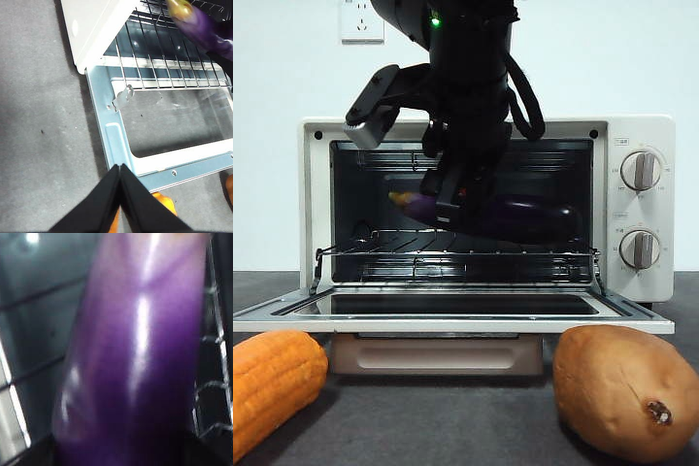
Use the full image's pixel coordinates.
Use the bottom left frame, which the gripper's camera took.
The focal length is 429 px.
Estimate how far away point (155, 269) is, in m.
0.10
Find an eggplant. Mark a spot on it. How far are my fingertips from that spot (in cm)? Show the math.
Where the fingertips would meet: pixel (118, 448), depth ≈ 12.3 cm
Eggplant: pixel (132, 404), depth ≈ 9.7 cm
Forward = object depth − fingertip depth = 9.7 − 12.3 = -2.6 cm
Right of the fingertips ≈ 0.3 cm
Down from the fingertips ≈ -1.6 cm
Total distance = √(forward² + right² + down²) = √((-2.6)² + 0.3² + (-1.6)²) = 3.1 cm
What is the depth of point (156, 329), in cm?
9.6
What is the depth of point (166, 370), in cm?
9.8
